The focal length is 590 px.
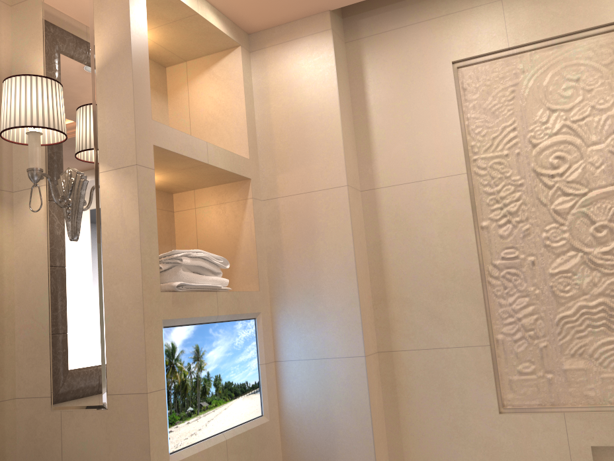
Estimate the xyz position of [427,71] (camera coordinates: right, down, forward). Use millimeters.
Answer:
(475, -629, 2307)

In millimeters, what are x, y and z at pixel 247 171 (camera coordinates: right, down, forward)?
(-235, -230, 2301)

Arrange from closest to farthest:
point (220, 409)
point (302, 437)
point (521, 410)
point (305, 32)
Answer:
point (220, 409), point (521, 410), point (302, 437), point (305, 32)

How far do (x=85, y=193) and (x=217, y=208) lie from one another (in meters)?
0.69

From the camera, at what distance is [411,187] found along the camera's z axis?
229 centimetres

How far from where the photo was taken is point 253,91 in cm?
245

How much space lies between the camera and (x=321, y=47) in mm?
2336

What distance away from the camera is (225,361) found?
2014mm

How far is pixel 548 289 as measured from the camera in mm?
2083

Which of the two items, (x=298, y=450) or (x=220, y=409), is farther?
(x=298, y=450)

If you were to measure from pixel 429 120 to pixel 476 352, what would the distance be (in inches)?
35.3

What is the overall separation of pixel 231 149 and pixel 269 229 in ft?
1.18

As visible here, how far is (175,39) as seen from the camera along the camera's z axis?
7.56 feet

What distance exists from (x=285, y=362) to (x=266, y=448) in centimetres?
32

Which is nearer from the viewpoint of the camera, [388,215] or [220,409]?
[220,409]

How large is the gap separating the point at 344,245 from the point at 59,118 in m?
1.08

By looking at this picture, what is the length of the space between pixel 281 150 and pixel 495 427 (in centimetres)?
131

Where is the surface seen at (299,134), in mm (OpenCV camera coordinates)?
(-30, -385, 2341)

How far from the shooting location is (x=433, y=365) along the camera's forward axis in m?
2.20

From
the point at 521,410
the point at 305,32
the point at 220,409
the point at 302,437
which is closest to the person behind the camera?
the point at 220,409

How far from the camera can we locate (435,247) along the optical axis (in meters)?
2.23

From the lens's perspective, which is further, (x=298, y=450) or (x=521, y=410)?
(x=298, y=450)

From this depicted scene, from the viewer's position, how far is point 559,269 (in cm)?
207
